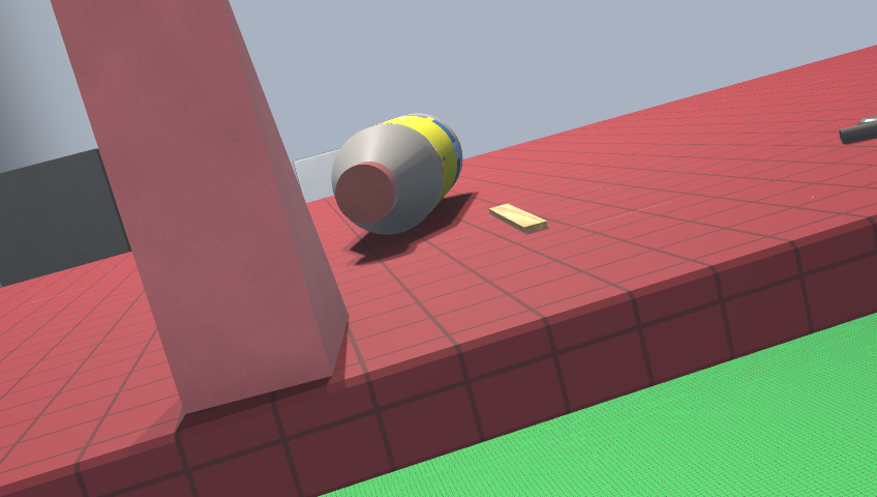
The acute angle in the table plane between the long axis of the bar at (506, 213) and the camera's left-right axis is 83°.
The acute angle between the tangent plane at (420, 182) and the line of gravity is 10°.
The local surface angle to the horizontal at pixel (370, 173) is 90°.
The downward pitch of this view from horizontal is 10°.
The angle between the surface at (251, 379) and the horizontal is 90°.
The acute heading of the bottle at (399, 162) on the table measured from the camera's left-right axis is 82°.
